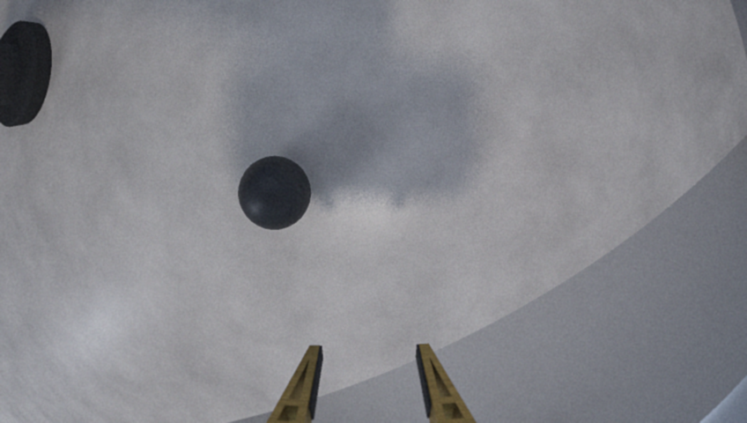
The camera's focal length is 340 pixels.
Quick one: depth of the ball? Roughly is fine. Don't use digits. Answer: Sixteen centimetres.
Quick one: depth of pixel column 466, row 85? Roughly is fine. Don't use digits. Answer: Eighteen centimetres.
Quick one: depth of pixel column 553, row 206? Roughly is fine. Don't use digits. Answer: Twenty centimetres.
